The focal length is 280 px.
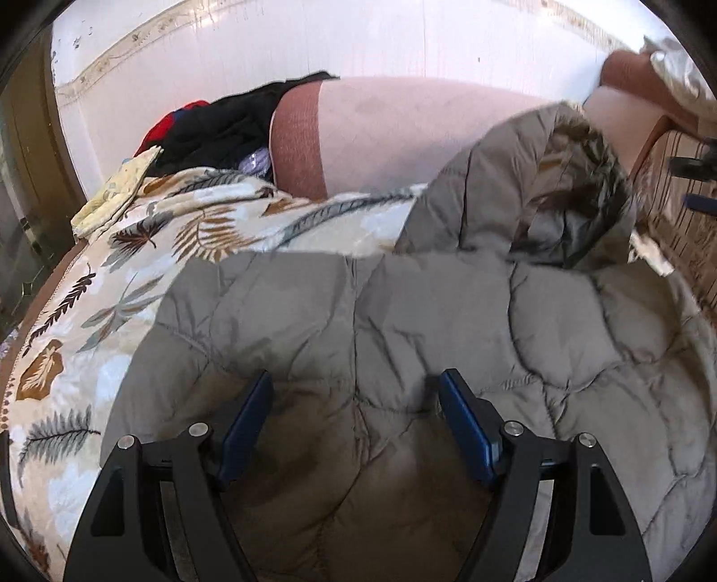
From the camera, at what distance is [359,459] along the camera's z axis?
9.5 cm

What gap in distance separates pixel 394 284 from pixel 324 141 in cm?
37.8

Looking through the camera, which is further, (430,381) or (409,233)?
(409,233)

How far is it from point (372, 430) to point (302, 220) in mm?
308

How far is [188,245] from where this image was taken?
1.118ft

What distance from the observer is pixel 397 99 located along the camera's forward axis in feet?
1.270

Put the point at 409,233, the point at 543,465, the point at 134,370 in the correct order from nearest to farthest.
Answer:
the point at 543,465, the point at 134,370, the point at 409,233

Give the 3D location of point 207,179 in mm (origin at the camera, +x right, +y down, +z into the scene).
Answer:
(-283, -227, 429)

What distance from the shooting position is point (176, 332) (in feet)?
0.433

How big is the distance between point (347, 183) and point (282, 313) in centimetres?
37.7

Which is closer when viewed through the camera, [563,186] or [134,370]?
[134,370]

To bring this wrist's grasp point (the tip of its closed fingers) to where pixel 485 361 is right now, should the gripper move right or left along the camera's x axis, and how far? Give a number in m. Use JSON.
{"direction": "right", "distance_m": 0.062}

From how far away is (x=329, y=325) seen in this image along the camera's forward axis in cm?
13.2

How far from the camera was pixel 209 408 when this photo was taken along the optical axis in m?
0.104

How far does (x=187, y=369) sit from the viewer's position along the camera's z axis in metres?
0.117

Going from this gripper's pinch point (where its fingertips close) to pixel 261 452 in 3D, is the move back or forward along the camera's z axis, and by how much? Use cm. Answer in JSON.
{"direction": "back", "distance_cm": 3.9}

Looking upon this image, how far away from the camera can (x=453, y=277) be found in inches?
5.84

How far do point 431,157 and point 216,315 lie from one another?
0.426 m

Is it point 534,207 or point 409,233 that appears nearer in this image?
point 409,233

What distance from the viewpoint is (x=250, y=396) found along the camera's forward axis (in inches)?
3.49

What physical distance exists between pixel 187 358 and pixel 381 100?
0.482 m

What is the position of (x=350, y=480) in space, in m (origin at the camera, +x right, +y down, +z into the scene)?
(-0.003, 0.069, 0.089)

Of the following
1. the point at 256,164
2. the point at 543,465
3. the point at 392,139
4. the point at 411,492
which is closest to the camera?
the point at 543,465

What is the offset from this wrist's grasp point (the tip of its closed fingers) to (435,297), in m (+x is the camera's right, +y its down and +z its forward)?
(0.041, -0.036, 0.009)

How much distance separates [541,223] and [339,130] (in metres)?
0.344

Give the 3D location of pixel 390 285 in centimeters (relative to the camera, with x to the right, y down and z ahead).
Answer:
(1.8, -0.7, 14.4)

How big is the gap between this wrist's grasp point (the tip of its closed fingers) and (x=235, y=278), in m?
0.089
